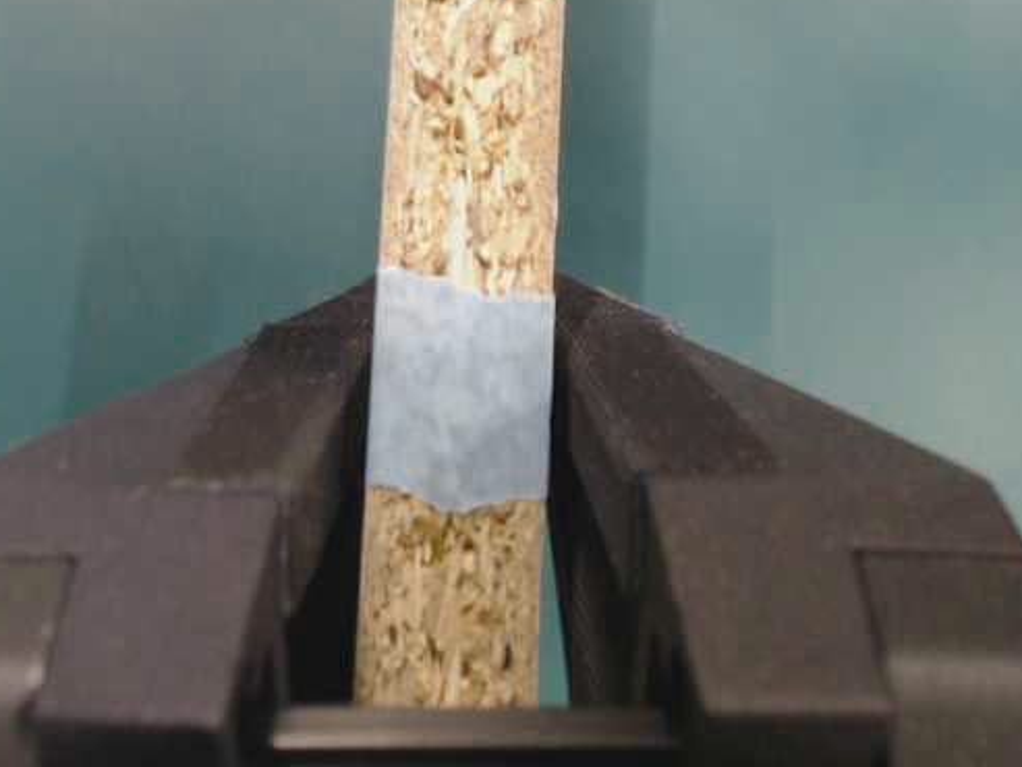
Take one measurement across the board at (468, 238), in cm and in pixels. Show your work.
Physical span ≈ 1.4 cm
Edge pixels: (380, 235), (554, 242)
Span in pixels = sqrt((554 - 380)^2 + (242 - 235)^2) = 174 px
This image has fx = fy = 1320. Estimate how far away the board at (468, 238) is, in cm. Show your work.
Distance = focal length * physical span / span in pixels = 1320 * 1.4 / 174 = 10.6 cm
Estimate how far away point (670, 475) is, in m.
0.080
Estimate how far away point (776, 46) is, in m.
0.139
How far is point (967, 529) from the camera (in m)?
0.074
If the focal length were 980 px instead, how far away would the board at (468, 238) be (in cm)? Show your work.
Distance = focal length * physical span / span in pixels = 980 * 1.4 / 174 = 7.9 cm
